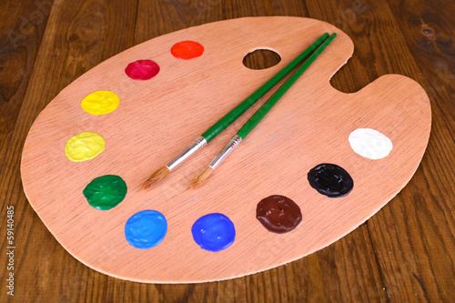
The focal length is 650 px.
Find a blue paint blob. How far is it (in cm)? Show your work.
Location: (214, 232)
Opposite edges: (191, 231), (235, 233)
Size in the image = √((235 - 191)² + (233 - 231)²) = 44 px
Actual size ≈ 2.8 cm
Depth = focal length × actual size / size in the image = 650 × 2.8 / 44 = 41.4 cm
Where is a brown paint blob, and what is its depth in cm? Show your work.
Location: (278, 214)
Opposite edges: (257, 208), (301, 219)
Size in the image = √((301 - 257)² + (219 - 208)²) = 45 px
Actual size ≈ 3.0 cm
Depth = focal length × actual size / size in the image = 650 × 3.0 / 45 = 43.3 cm
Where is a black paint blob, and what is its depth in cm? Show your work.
Location: (330, 180)
Opposite edges: (308, 173), (352, 186)
Size in the image = √((352 - 308)² + (186 - 173)²) = 46 px
Actual size ≈ 3.1 cm
Depth = focal length × actual size / size in the image = 650 × 3.1 / 46 = 43.8 cm
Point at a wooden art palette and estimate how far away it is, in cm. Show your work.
Location: (265, 166)
Opposite edges: (25, 184), (429, 118)
Size in the image = √((429 - 25)² + (184 - 118)²) = 409 px
Actual size ≈ 28.5 cm
Depth = focal length × actual size / size in the image = 650 × 28.5 / 409 = 45.3 cm
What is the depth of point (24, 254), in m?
0.409
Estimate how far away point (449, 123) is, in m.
0.491
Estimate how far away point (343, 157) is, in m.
0.449
